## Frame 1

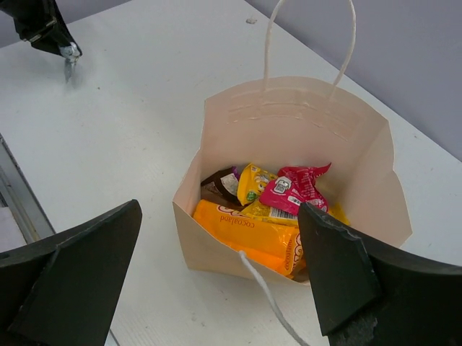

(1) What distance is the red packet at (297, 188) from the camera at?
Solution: Depth: 37.7 centimeters.
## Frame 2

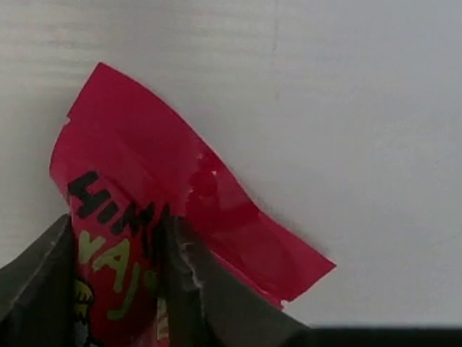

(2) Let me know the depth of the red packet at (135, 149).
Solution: The depth is 13.7 centimeters.
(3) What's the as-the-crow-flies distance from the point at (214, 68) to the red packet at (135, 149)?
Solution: It comes to 3.1 centimeters.
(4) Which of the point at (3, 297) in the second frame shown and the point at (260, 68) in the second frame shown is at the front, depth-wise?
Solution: The point at (3, 297) in the second frame shown is closer.
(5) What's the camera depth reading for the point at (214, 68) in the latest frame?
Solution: Roughly 14.8 centimeters from the viewpoint.
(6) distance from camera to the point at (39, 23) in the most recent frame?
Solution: I'd say 13.7 centimeters.
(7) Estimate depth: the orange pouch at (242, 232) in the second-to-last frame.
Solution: 31.0 centimeters from the camera.
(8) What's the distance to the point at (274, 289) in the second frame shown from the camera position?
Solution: I'd say 16.2 centimeters.
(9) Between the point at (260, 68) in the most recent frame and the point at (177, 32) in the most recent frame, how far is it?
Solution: About 2.4 centimeters apart.
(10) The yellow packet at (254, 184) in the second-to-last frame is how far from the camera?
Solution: Around 38.9 centimeters.
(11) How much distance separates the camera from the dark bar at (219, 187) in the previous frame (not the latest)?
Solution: The camera is 40.4 centimeters from the dark bar at (219, 187) in the previous frame (not the latest).
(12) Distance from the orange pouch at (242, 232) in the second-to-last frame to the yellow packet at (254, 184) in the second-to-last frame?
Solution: Best guess: 9.6 centimeters.
